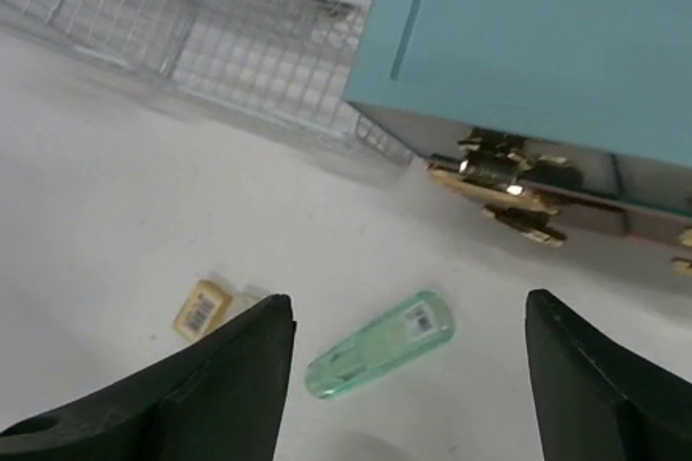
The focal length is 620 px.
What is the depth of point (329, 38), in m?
0.37
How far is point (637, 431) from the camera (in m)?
0.07
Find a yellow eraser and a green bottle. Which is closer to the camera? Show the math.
Yellow eraser: at (202, 313), depth ≈ 35.1 cm
Green bottle: at (419, 323), depth ≈ 30.7 cm
Comparison: 30.7 < 35.1
Answer: green bottle
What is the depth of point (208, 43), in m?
0.40
